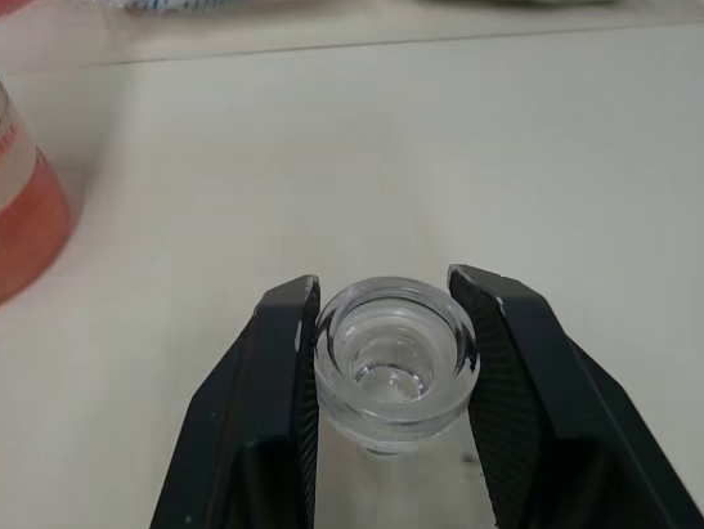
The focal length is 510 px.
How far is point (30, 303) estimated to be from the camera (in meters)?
0.129

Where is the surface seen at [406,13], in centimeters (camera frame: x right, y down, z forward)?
(2.7, -12.7, 25.2)

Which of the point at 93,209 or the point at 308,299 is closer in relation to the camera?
the point at 308,299

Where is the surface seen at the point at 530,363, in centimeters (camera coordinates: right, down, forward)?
(2.3, 1.3, 6.6)

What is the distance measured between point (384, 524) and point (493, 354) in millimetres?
39

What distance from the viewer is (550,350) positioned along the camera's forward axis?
68 mm

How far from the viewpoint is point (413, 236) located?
0.148 m

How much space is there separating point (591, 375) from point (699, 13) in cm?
28.5

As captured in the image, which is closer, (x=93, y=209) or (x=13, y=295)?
(x=13, y=295)

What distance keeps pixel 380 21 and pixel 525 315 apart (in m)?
0.212

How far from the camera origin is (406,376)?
0.088 metres

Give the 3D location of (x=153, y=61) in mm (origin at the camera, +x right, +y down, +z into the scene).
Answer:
(-87, -90, 216)

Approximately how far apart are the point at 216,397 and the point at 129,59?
0.661ft

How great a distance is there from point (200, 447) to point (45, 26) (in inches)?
10.18

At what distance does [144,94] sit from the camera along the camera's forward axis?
7.77 inches

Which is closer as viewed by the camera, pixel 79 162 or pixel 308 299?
pixel 308 299

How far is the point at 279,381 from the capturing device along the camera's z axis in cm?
6.5

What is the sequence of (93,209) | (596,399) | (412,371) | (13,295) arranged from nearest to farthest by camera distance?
(596,399) → (412,371) → (13,295) → (93,209)

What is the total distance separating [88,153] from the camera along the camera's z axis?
0.171 metres

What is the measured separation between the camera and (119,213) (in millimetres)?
153

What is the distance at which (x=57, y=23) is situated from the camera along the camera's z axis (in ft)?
0.778

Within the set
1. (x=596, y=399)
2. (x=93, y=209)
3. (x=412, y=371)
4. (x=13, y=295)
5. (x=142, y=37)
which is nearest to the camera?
(x=596, y=399)
